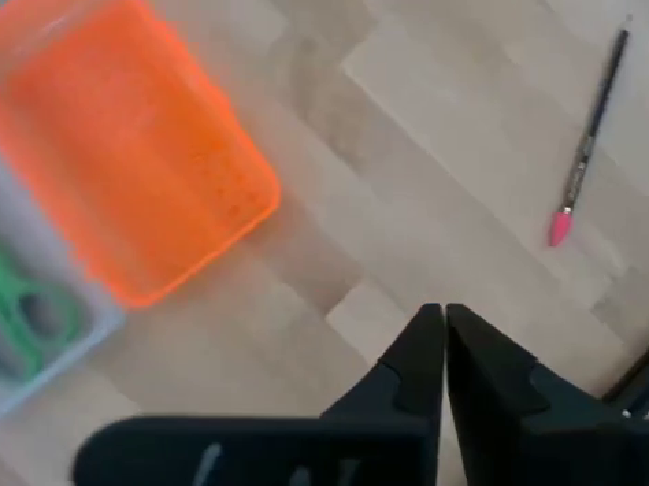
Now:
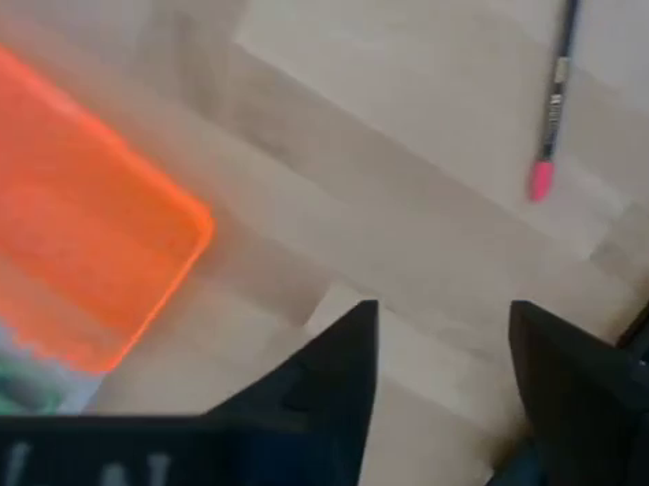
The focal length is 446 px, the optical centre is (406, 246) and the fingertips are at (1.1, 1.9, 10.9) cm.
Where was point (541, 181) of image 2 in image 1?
[559, 229]
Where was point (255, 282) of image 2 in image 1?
[294, 263]
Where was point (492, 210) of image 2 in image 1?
[514, 245]
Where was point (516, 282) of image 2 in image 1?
[523, 315]
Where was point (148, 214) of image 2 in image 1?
[225, 179]
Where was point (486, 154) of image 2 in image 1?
[518, 197]
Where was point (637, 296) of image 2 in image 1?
[629, 354]
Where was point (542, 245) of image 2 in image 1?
[551, 287]
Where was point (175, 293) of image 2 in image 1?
[221, 255]
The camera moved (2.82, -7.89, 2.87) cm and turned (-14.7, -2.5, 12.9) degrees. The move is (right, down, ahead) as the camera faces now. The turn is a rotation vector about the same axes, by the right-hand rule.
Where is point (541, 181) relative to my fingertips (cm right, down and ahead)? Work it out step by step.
Same point in image 1: (559, 229)
Lens distortion: small
Without the rotation = (559, 229) rotated by (14.7, 2.5, -12.9) degrees = (568, 71)
Shift in y = 71 − 181 = -110 px
Pixels from centre = 71 − 246 = -175 px
Depth = (focal length × move down − pixels from centre × move ahead) / shift = (446 × (-7.89) − (-175) × 2.87) / (-110) = (-3518.94 − (-502.25)) / (-110) = -3016.69 / (-110) = 27.4 cm
Right of the camera = (x − centre x) × depth / focal length = (541 − 406) × 27.4 / 446 = 8.3 cm
Down from the camera = (y − centre y) × depth / focal length = (181 − 246) × 27.4 / 446 = -4.0 cm
Offset = (right, down, depth) − fingertips = (8.3, -4.0, 27.4) − (1.1, 1.9, 10.9) = (7.2, -5.9, 16.5) cm
If I closed now, would that point be between the fingertips? no
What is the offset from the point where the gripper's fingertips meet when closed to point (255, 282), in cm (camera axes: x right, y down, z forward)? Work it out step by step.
Same point in image 1: (294, 263)
Lens distortion: small
Without the rotation = (294, 263) rotated by (14.7, 2.5, -12.9) degrees = (306, 171)
Shift in y = 171 − 282 = -111 px
Pixels from centre = 171 − 246 = -75 px
Depth = (focal length × move down − pixels from centre × move ahead) / shift = (446 × (-7.89) − (-75) × 2.87) / (-111) = (-3518.94 − (-215.25)) / (-111) = -3303.69 / (-111) = 29.8 cm
Right of the camera = (x − centre x) × depth / focal length = (255 − 406) × 29.8 / 446 = -10.1 cm
Down from the camera = (y − centre y) × depth / focal length = (282 − 246) × 29.8 / 446 = 2.4 cm
Offset = (right, down, depth) − fingertips = (-10.1, 2.4, 29.8) − (1.1, 1.9, 10.9) = (-11.2, 0.5, 18.9) cm
If I closed now, would that point be between the fingertips? no
